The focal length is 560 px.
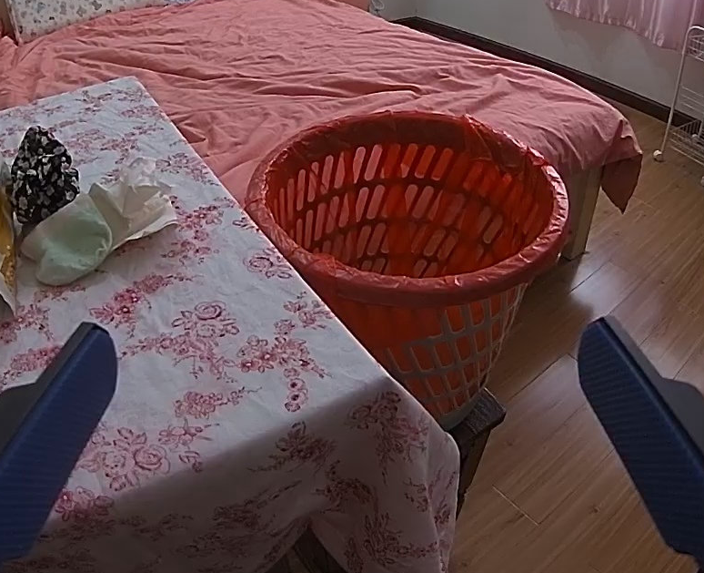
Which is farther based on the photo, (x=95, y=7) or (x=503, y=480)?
(x=95, y=7)

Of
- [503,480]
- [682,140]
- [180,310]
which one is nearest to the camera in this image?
[180,310]

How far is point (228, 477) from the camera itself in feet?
0.907

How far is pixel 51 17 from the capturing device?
1.780 m

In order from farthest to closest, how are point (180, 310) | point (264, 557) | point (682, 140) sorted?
point (682, 140) > point (264, 557) > point (180, 310)

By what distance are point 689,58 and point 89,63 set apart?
2.416 m

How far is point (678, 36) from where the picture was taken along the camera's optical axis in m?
1.937

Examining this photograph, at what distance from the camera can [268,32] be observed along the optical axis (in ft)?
5.655

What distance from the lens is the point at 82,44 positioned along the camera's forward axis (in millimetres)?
1684

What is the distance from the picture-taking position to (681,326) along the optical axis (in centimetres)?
131.2

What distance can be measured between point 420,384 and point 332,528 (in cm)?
14.5

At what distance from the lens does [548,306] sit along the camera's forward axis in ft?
4.596

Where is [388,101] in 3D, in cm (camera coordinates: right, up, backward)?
(8.5, 42.0, -122.8)

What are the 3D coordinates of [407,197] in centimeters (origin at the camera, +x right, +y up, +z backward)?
(6.4, 10.1, -63.0)

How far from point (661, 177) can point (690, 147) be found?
0.301 meters

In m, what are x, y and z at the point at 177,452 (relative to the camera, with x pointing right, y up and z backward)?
(-0.087, -0.087, -0.268)

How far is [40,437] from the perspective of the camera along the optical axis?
0.081 metres

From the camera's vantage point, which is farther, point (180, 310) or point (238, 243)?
point (238, 243)

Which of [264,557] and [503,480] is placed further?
[503,480]

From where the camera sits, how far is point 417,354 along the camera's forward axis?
442 mm

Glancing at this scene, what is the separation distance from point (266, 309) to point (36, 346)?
15.1 centimetres

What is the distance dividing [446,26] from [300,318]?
3254mm

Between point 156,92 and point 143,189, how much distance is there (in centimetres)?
109.3
